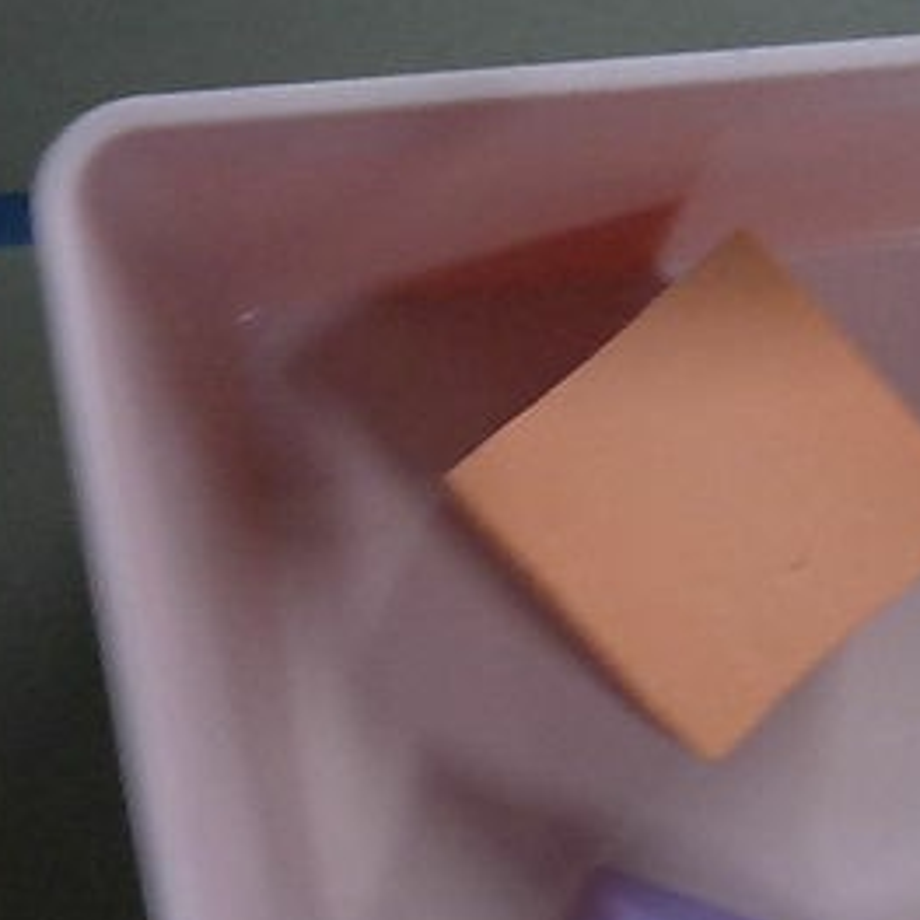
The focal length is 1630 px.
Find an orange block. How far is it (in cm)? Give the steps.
Pixel: (718, 491)
Endpoints: (570, 628), (866, 362)
Apparent size = sqrt((866 - 570)^2 + (628 - 362)^2) = 398 px
True size ≈ 6.6 cm
Depth = focal length * true size / apparent size = 1630 * 6.6 / 398 = 27.0 cm
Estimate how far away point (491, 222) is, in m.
0.274
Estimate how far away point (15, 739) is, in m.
0.317
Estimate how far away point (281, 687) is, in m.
0.302
